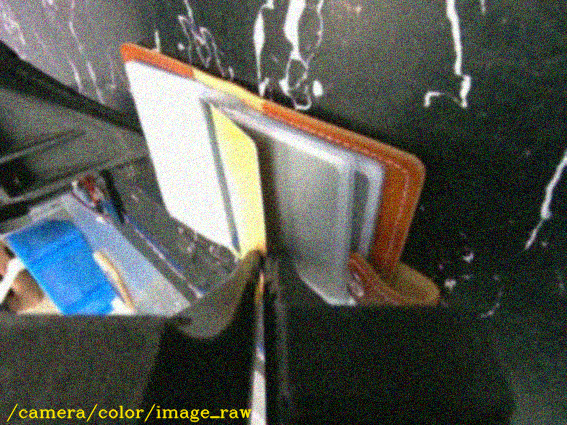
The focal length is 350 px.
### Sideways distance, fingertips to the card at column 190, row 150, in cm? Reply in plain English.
Taken left-right from the claw, the card at column 190, row 150 is located 3.5 centimetres left.

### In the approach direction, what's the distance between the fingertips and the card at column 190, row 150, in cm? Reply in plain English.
The along-axis distance from the fingertips to the card at column 190, row 150 works out to 4.6 centimetres.

